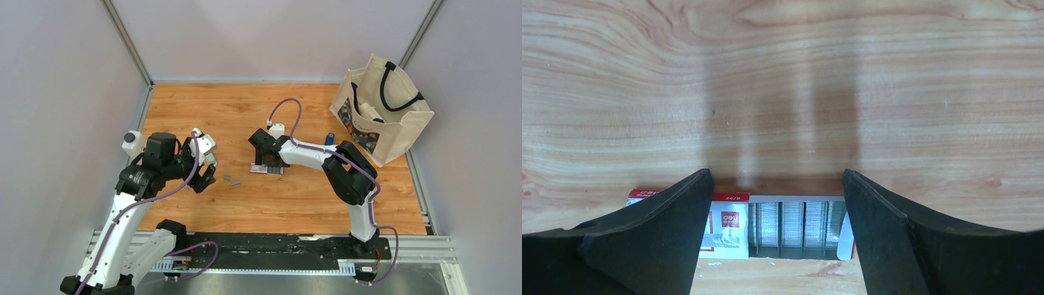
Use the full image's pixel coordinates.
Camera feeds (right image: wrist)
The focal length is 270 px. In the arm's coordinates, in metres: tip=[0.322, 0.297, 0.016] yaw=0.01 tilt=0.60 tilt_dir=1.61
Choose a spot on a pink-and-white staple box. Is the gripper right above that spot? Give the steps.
Pink-and-white staple box: at (725, 227)
Where the gripper would land: (769, 176)
Gap right in the picture: about -0.025 m
Gap up in the picture: about -0.027 m
Picture right, in the arm's axes = (cos(yaw), sin(yaw)) = (cos(0.01), sin(0.01)) = (1.000, 0.010)
Picture up, in the arm's axes = (-sin(yaw), cos(yaw)) = (-0.010, 1.000)
Move = gap right * picture right + gap up * picture up = -0.025 * (1.000, 0.010) + (-0.027) * (-0.010, 1.000) = (-0.025, -0.027) m
Goal = tip + move = (0.322, 0.297) + (-0.025, -0.027) = (0.297, 0.270) m
Length of the move = sqrt((-0.025)^2 + (-0.027)^2) = 0.037 m
Lined up (within 0.02 m)? 0.037 >= 0.02, so no
